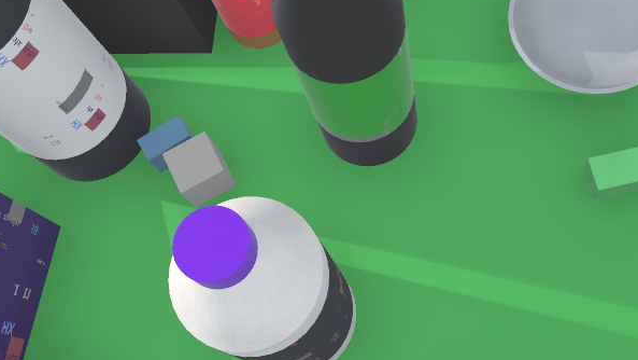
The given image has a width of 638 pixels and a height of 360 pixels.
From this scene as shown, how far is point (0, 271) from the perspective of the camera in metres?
0.442

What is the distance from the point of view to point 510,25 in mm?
463

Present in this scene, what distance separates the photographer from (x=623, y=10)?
47.7cm

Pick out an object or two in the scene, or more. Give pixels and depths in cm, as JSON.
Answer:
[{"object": "cube", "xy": [199, 169], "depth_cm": 46.4}]

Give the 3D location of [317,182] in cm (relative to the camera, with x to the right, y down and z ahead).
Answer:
(0.0, 0.2, 48.0)

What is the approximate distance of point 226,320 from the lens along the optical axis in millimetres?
324

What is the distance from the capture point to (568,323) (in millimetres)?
428

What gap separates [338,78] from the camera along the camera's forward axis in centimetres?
36.5

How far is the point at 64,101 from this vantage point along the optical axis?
0.420 metres

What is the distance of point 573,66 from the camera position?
0.472m
